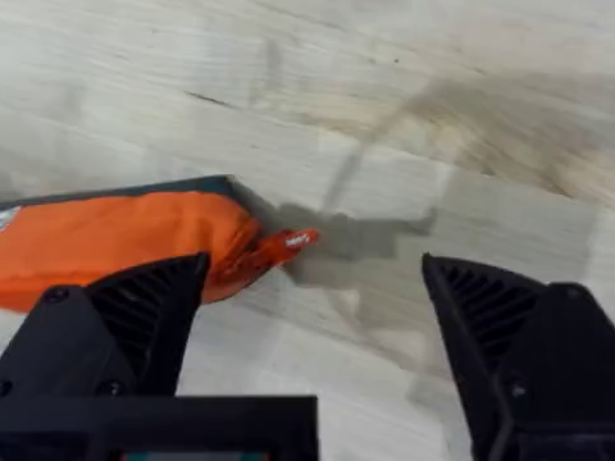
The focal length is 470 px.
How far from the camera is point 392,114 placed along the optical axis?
0.949 feet

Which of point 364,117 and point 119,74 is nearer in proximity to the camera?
point 364,117

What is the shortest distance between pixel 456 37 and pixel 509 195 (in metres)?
0.10

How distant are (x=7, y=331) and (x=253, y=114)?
28.1cm

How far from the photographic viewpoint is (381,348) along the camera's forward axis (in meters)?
0.32

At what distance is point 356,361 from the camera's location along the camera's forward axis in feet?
1.07

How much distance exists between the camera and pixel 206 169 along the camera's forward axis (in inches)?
12.80

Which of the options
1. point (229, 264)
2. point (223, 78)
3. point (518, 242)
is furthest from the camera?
point (223, 78)

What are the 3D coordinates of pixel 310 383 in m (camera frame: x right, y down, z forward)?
(0.002, 0.110, 0.337)

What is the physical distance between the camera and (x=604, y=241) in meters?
0.28

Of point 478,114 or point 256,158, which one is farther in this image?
point 256,158

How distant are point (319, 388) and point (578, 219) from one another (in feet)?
0.66

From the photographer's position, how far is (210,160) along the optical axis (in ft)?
1.06

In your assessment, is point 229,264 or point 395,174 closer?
point 229,264

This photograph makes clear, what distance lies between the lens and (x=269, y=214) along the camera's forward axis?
1.052ft

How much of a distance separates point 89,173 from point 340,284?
20.2 centimetres

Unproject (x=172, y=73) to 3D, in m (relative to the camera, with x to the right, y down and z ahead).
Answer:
(-0.092, -0.107, 0.318)

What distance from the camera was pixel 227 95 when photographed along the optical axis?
1.022 ft

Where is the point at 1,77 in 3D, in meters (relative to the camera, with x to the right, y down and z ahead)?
(-0.228, -0.115, 0.350)

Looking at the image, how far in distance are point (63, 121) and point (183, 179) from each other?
10.3 centimetres

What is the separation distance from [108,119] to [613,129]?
12.79 inches

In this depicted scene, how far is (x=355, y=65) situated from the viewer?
28.9cm

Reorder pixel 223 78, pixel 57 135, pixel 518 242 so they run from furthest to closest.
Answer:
1. pixel 57 135
2. pixel 223 78
3. pixel 518 242
